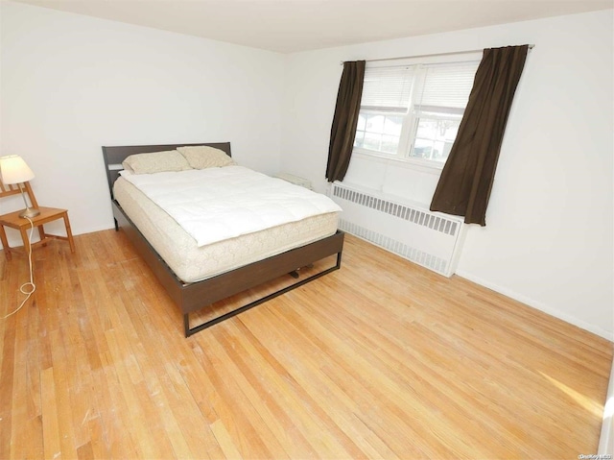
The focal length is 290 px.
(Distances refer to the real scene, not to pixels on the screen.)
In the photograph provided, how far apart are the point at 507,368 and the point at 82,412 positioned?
248cm

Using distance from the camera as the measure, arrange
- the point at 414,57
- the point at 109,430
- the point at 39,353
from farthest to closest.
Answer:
the point at 414,57, the point at 39,353, the point at 109,430

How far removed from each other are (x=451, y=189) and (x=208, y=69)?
10.6 ft

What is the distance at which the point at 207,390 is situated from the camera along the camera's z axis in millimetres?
1599

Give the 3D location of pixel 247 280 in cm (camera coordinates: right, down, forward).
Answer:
(-44, 38, 214)

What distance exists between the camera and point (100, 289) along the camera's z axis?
92.8 inches

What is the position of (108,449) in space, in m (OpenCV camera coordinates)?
(-0.89, 0.98, 1.29)

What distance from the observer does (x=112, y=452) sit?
50.6 inches

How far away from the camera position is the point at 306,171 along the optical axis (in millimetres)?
4418

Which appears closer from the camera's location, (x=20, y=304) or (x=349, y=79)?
(x=20, y=304)

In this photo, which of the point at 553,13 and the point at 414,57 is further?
the point at 414,57

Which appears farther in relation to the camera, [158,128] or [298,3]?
[158,128]

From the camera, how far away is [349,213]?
3.72m

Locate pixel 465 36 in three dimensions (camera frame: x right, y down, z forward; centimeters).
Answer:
(139, -169, 253)

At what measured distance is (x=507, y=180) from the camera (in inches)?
99.0

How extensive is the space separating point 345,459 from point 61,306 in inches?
86.5

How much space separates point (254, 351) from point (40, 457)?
1045 millimetres

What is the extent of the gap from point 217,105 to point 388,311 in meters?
3.38

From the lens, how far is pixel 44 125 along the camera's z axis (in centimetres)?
282

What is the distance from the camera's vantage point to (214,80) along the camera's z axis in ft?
12.4

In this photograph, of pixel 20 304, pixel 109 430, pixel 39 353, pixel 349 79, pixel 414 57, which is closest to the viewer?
pixel 109 430

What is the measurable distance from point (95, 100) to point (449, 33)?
355 cm

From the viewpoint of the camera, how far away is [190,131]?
12.4 feet
